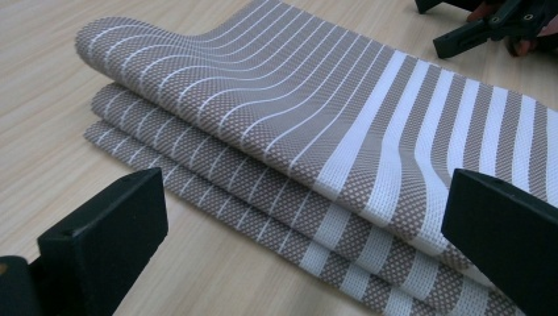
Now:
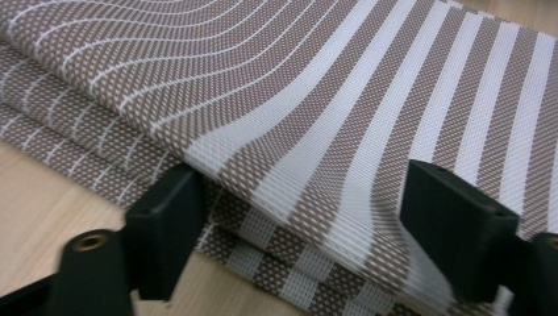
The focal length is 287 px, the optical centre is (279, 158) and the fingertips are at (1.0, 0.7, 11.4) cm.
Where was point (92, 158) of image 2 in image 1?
[199, 181]
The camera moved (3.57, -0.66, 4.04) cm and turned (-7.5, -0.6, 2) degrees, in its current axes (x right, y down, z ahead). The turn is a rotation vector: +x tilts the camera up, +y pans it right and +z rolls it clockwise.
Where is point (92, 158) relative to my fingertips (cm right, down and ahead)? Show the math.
In image 1: (199, 181)
Lens distortion: small
With the camera's turn undone = (199, 181) rotated by (7.5, 0.6, -2) degrees = (203, 146)
Parallax in x = 203 - 92 = 111 px
Pixels from centre = 203 - 279 = -76 px
Depth = (focal length * move right - pixels from centre * move ahead) / parallax = (287 * 3.57 - (-76) * 4.04) / 111 = (1024.59 - (-307.04)) / 111 = 1331.63 / 111 = 12.0 cm
Right of the camera = (x - centre x) * depth / focal length = (92 - 279) * 12.0 / 287 = -7.8 cm
Down from the camera = (y - centre y) * depth / focal length = (158 - 158) * 12.0 / 287 = 0.0 cm
From the fingertips = (right, down, depth) - fingertips = (-7.8, 0.0, 12.0) - (1.0, 0.7, 11.4) = (-8.8, -0.7, 0.6) cm
Between the fingers? no
